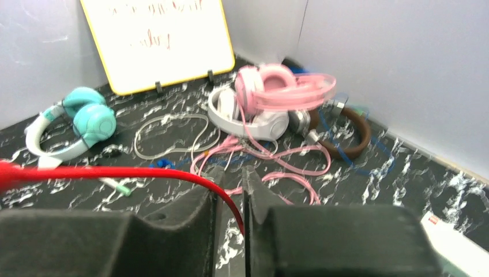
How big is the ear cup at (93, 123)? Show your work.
Physical size ≈ 8.4 cm
Endpoints: (82, 136), (109, 108)
Size in pixels = √((109 - 82)² + (136 - 108)²) = 39 px
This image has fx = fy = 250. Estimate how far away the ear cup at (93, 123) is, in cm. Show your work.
Distance = focal length × physical size / size in pixels = 250 × 8.4 / 39 = 53.8 cm
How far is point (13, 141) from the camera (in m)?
0.580
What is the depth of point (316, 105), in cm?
46.4
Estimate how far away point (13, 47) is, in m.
0.569
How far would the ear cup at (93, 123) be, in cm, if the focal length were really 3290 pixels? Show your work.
Distance = focal length × physical size / size in pixels = 3290 × 8.4 / 39 = 708.6 cm
